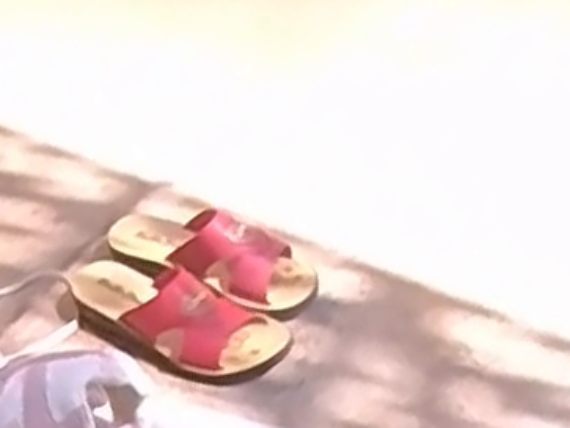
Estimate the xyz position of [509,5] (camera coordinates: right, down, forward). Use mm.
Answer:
(301, -280, 1531)

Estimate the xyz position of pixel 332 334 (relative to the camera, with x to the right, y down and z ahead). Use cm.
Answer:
(4.5, 11.6, 107.0)

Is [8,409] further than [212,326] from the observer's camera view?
No

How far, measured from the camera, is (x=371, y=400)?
1011 millimetres

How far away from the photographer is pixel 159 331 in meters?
1.030

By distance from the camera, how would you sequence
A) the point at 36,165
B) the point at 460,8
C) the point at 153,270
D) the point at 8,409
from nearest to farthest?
1. the point at 8,409
2. the point at 153,270
3. the point at 36,165
4. the point at 460,8

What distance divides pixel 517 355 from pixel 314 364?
0.186 m

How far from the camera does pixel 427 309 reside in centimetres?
108.5

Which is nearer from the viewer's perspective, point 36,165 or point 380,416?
point 380,416

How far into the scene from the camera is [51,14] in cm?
197.8

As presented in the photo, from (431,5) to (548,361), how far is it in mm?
715

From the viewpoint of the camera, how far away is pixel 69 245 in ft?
3.955

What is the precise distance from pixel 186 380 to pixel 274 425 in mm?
95

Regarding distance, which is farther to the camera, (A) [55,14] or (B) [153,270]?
(A) [55,14]

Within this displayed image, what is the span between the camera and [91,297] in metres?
1.086

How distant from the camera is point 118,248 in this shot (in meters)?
1.149

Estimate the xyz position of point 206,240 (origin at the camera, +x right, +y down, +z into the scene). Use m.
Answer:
(-0.075, 0.026, 1.062)

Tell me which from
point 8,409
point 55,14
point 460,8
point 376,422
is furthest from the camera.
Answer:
point 55,14

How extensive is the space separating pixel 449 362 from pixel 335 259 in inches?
7.09

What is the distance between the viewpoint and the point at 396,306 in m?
1.092

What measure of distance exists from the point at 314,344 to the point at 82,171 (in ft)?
1.336

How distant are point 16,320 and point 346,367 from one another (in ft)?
1.111

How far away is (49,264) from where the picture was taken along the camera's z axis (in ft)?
3.910
